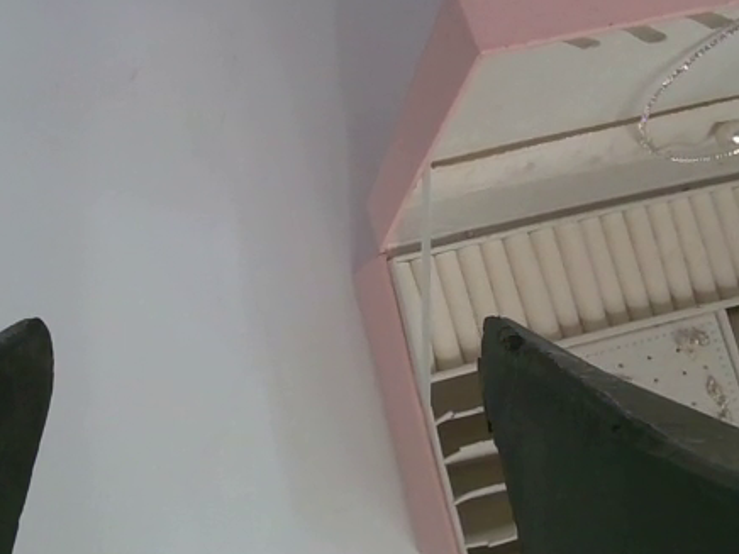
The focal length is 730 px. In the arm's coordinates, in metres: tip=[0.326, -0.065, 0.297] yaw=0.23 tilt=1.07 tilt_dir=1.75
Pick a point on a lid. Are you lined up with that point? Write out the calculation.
Lid: pixel (560, 39)
Spot straight below the gripper: (225, 367)
Error right in the image: about 0.094 m
Error up in the image: about 0.092 m
Image right, in the arm's axes = (cos(yaw), sin(yaw)) = (cos(0.23), sin(0.23)) = (0.974, 0.228)
Image up, in the arm's axes = (-sin(yaw), cos(yaw)) = (-0.228, 0.974)
Move = error right * image right + error up * image up = 0.094 * (0.974, 0.228) + 0.092 * (-0.228, 0.974) = (0.071, 0.111) m
Goal = tip + move = (0.326, -0.065) + (0.071, 0.111) = (0.397, 0.046) m
Length of the move = sqrt(0.071^2 + 0.111^2) = 0.132 m
Lined up (within 0.02 m)? 0.132 >= 0.02, so no
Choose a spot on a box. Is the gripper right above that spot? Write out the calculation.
Box: pixel (524, 185)
Spot straight below the gripper: (225, 367)
Error right in the image: about 0.145 m
Error up in the image: about 0.086 m
Image right, in the arm's axes = (cos(yaw), sin(yaw)) = (cos(0.23), sin(0.23)) = (0.974, 0.228)
Image up, in the arm's axes = (-sin(yaw), cos(yaw)) = (-0.228, 0.974)
Move = error right * image right + error up * image up = 0.145 * (0.974, 0.228) + 0.086 * (-0.228, 0.974) = (0.122, 0.117) m
Goal = tip + move = (0.326, -0.065) + (0.122, 0.117) = (0.448, 0.052) m
Length of the move = sqrt(0.122^2 + 0.117^2) = 0.169 m
Lined up (within 0.02 m)? 0.169 >= 0.02, so no
